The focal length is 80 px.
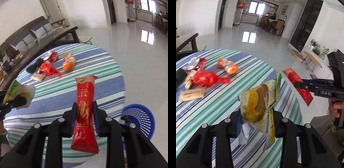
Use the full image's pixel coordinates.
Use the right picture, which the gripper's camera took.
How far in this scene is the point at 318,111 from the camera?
927 millimetres

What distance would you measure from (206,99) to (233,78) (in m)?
0.120

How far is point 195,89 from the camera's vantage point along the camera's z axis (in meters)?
0.178

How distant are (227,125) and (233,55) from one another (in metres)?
0.363

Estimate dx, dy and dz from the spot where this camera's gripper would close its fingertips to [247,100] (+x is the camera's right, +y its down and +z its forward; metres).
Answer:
(-0.009, -0.019, -0.038)

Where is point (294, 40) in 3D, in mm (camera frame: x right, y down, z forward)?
(1255, -1564, 2308)

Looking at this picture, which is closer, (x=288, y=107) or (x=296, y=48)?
(x=288, y=107)

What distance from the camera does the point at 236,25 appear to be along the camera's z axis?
325.9 cm

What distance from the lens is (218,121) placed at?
0.163 metres

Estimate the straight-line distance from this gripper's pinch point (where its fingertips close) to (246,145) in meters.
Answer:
0.109

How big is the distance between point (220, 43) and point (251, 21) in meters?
4.350

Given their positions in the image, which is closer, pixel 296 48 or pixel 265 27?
pixel 296 48

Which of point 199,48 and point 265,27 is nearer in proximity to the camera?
point 199,48

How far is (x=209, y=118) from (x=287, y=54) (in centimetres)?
210.6

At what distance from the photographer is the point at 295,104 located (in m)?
0.264

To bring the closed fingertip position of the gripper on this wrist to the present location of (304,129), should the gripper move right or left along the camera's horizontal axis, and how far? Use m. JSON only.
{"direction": "right", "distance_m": 0.049}

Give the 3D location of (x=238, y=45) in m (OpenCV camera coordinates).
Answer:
(-0.478, -0.870, 1.566)

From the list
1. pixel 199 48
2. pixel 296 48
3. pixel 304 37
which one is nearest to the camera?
pixel 199 48

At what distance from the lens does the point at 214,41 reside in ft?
4.914

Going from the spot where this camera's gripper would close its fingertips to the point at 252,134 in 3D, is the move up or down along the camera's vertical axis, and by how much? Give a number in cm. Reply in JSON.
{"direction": "down", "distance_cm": 8.5}

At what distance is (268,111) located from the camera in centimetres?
8.6

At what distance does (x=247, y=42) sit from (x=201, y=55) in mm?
1726

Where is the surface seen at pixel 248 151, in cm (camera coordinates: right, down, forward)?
(-2.6, 15.6, 13.3)

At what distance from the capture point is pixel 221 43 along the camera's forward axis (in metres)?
1.496

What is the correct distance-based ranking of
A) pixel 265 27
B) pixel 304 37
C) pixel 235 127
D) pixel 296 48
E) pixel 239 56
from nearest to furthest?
1. pixel 235 127
2. pixel 239 56
3. pixel 304 37
4. pixel 296 48
5. pixel 265 27

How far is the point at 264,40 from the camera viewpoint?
2265 millimetres

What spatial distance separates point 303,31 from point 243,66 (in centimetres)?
270.9
